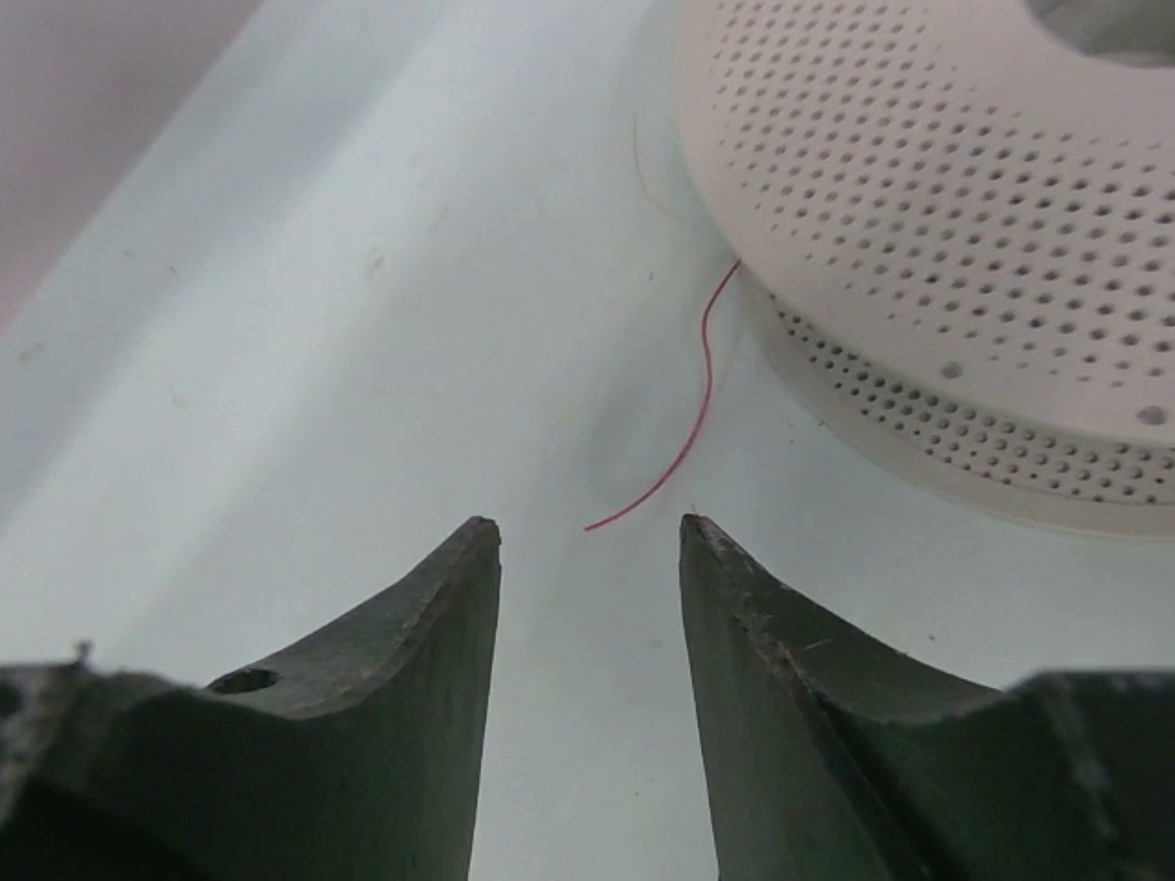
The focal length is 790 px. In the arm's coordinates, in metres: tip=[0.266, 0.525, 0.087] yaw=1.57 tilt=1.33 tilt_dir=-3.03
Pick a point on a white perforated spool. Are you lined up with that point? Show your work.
White perforated spool: at (1056, 221)
Going straight down, the gripper lands at: (687, 604)
Error right in the image ≈ 0.089 m
Error up in the image ≈ 0.047 m
Image right, in the arm's axes = (cos(yaw), sin(yaw)) = (cos(1.57), sin(1.57)) = (0.001, 1.000)
Image up, in the arm's axes = (-sin(yaw), cos(yaw)) = (-1.000, 0.001)
Move = error right × image right + error up × image up = 0.089 × (0.001, 1.000) + 0.047 × (-1.000, 0.001) = (-0.047, 0.089) m
Goal = tip + move = (0.266, 0.525) + (-0.047, 0.089) = (0.219, 0.614) m
Length of the move = √((-0.047)² + 0.089²) = 0.101 m
Lined up (within 0.02 m)? 0.101 ≥ 0.02, so no
